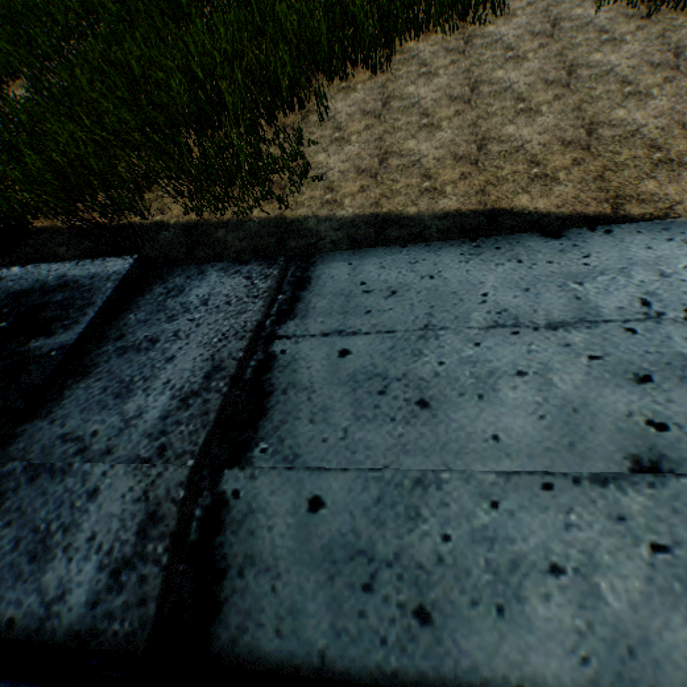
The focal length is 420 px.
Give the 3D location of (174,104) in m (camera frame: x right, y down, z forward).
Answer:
(-2.02, -2.87, 5.05)

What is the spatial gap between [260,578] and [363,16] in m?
6.25

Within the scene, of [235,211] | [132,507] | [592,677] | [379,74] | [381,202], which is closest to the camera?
[592,677]

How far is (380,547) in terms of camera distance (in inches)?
79.6

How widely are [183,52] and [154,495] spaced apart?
6.22 meters

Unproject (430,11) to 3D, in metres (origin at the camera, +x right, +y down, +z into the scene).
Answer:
(1.16, -4.43, 5.46)

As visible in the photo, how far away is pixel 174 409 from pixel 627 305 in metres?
3.03

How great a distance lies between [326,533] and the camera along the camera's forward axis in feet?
6.92

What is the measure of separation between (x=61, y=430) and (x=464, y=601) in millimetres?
2686

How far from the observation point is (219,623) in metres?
2.04

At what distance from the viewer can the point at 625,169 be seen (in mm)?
3587

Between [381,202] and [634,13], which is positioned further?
[634,13]

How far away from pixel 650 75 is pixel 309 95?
144 inches

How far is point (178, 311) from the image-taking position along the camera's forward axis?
369cm

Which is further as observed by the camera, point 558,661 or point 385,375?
point 385,375

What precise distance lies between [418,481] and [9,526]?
2.39m

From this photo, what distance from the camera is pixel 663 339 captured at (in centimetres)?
241

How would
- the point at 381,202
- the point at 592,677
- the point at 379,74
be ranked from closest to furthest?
the point at 592,677, the point at 381,202, the point at 379,74

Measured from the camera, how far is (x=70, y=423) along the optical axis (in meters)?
2.93

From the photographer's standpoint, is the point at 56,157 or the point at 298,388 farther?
the point at 56,157

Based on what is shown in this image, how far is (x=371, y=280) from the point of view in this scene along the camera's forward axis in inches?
136

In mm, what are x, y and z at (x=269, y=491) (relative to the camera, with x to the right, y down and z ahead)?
(-390, 782, 2282)

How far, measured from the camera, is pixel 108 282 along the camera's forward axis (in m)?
4.02
